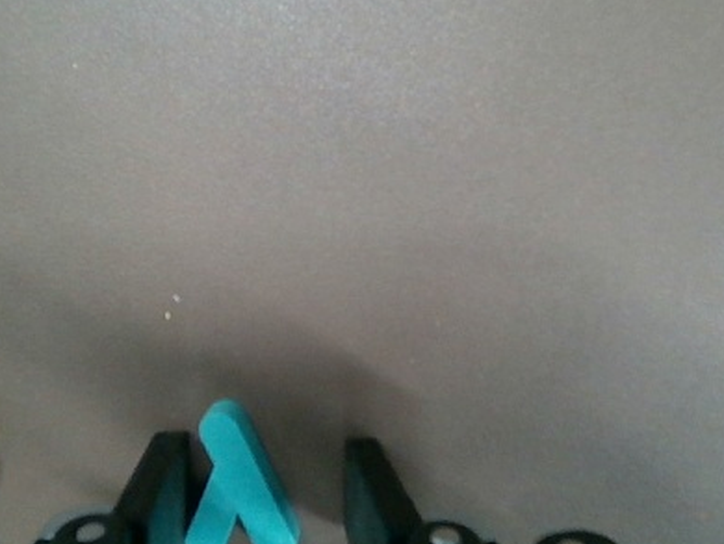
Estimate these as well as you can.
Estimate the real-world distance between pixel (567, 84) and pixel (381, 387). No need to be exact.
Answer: 7 centimetres.
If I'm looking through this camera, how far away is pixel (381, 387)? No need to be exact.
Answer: 16 centimetres.
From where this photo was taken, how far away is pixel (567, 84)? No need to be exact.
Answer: 15 centimetres.
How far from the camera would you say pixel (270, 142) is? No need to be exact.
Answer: 15 centimetres.
